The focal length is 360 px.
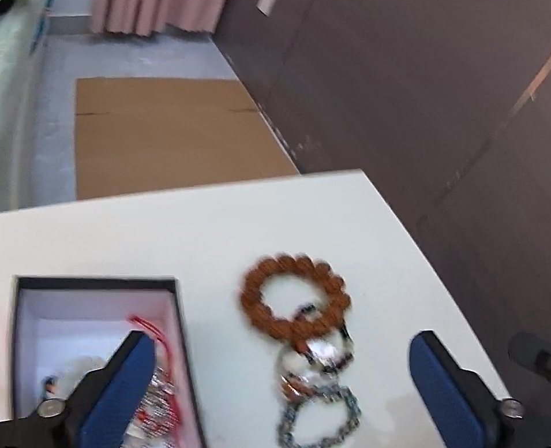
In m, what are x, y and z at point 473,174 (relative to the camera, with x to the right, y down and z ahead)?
(0.406, -0.105, 0.647)

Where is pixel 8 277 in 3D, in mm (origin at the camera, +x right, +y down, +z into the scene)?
(-204, 39, 213)

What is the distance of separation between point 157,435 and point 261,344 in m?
0.108

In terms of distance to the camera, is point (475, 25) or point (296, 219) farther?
point (475, 25)

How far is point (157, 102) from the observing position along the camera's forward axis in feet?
3.744

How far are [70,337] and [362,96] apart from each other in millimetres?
873

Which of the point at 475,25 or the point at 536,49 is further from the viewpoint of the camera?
the point at 475,25

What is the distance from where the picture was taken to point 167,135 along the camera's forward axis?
1.050 meters

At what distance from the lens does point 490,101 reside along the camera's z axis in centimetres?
58.6

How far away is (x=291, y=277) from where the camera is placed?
0.315 metres

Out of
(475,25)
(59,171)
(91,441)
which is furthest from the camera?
(59,171)

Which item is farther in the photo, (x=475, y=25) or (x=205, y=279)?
(x=475, y=25)

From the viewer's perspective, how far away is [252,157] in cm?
111.5

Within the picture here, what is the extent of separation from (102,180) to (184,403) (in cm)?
81.2

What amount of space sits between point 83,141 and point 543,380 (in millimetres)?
1304

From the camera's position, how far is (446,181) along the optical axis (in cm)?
70.5

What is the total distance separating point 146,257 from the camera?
27.4 centimetres

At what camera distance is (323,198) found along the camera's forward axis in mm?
398

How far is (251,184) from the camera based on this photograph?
0.373m

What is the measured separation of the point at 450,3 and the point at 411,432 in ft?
2.634

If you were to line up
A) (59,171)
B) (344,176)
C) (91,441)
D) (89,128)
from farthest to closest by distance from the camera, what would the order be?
1. (89,128)
2. (59,171)
3. (344,176)
4. (91,441)

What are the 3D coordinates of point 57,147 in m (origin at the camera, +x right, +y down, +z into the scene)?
(-0.624, -0.225, 0.869)

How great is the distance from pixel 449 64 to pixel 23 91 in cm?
91.8
